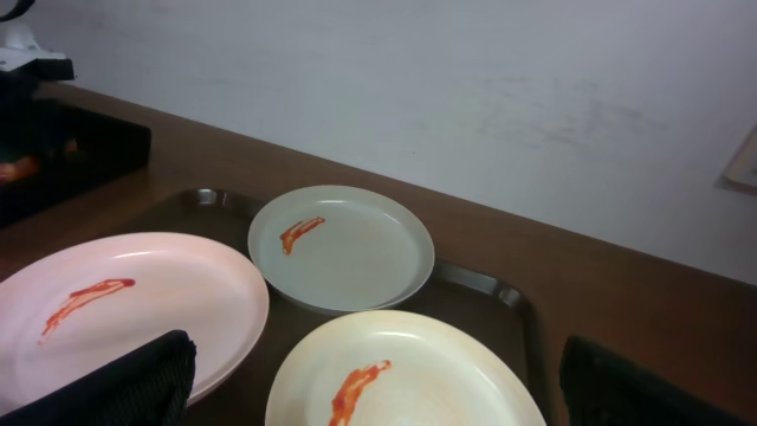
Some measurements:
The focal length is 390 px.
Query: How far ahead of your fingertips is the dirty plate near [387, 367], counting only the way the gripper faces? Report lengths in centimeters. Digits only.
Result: 15.0
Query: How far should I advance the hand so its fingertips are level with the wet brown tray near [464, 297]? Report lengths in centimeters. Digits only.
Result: 25.6
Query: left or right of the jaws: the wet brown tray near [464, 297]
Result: right
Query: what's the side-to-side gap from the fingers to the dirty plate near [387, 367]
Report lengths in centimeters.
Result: right by 0.9
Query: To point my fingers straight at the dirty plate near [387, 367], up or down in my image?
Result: down
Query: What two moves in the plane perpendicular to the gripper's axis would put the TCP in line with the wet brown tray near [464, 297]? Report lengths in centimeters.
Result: right by 9.1, down by 17.7
